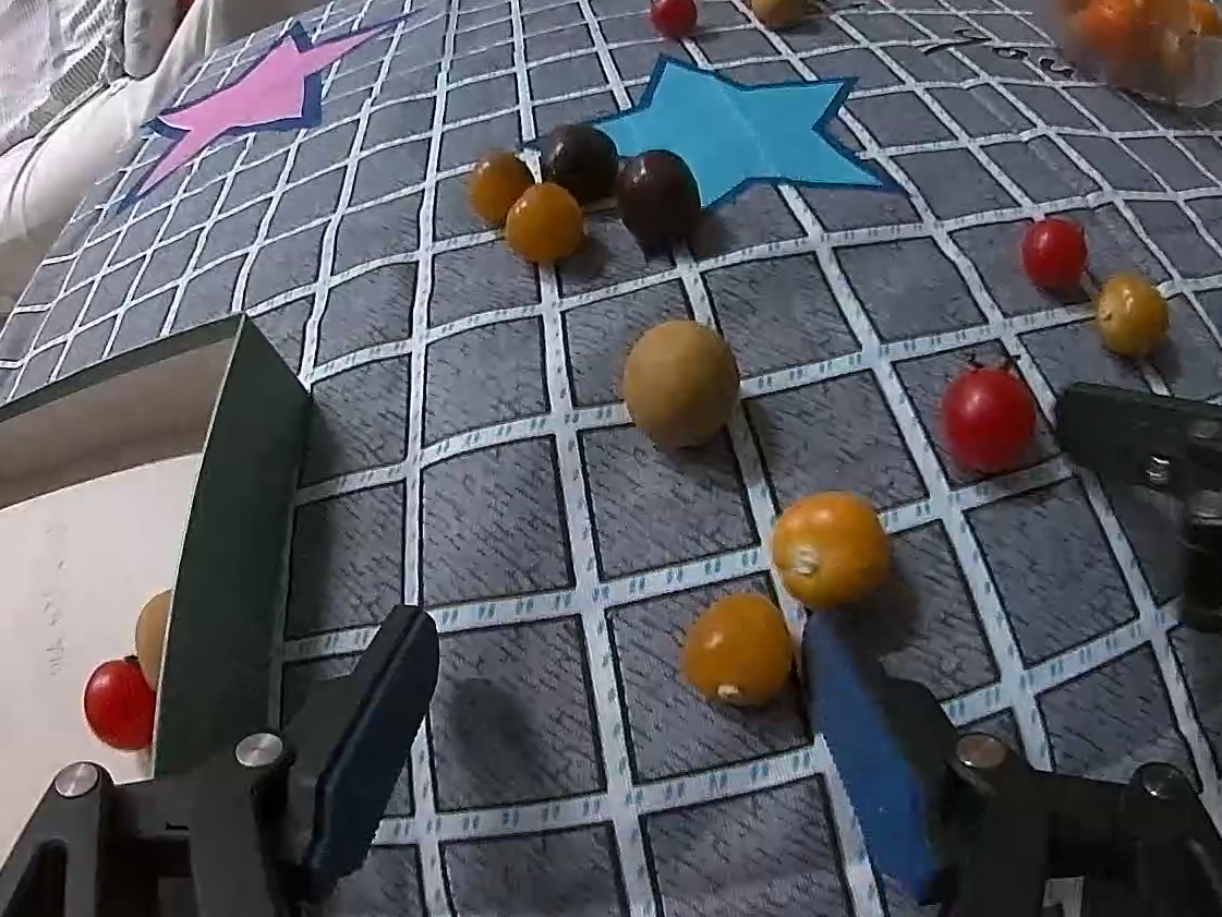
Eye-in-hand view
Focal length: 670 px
### Passing an item from the spot of the tan round fruit @ (678, 377) to the spot of the red tomato @ (116, 697), which image direction does it move: right or left?
left

### Filling the blank in 'the red tomato @ (116, 697) is to the ___ of the tan round fruit @ (678, 377)', which word makes it false, left or right?
right

### If y coordinates were measured upward from the bottom edge of the photo, which of the tan round fruit @ (678, 377) or the red tomato @ (116, 697) would have the smaller y?
the red tomato

